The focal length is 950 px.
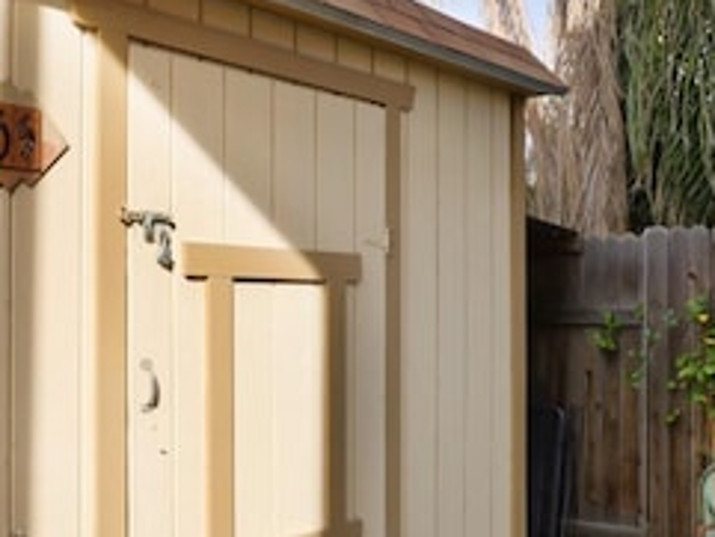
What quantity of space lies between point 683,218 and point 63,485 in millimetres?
4445

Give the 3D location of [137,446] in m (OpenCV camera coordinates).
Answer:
(-0.55, 0.44, 2.31)

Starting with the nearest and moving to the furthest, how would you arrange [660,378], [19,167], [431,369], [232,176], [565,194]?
[19,167]
[232,176]
[431,369]
[660,378]
[565,194]

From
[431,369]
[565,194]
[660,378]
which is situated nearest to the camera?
[431,369]

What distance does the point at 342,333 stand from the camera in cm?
298

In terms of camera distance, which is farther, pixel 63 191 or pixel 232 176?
pixel 232 176

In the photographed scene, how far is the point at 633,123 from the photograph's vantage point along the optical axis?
569cm

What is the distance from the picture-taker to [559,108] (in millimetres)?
5904

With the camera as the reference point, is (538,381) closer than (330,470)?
No

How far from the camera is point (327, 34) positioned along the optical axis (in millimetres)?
3007

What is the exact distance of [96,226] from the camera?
224 cm

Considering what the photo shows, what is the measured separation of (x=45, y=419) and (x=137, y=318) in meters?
0.35

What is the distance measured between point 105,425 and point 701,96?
436 cm

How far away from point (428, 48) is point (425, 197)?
1.67ft

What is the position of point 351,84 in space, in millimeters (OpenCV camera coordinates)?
(-24, -582, 3048)

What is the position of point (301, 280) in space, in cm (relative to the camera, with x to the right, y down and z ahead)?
(-17, 4, 282)

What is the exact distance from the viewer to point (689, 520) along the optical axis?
3983mm

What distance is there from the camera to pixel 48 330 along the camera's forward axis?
7.03 feet

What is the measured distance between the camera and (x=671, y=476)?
4.04 m

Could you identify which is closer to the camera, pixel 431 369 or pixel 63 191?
pixel 63 191

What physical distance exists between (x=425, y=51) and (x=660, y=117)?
2.86 meters

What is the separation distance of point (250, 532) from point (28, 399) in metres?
0.82

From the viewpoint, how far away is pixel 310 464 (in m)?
2.85
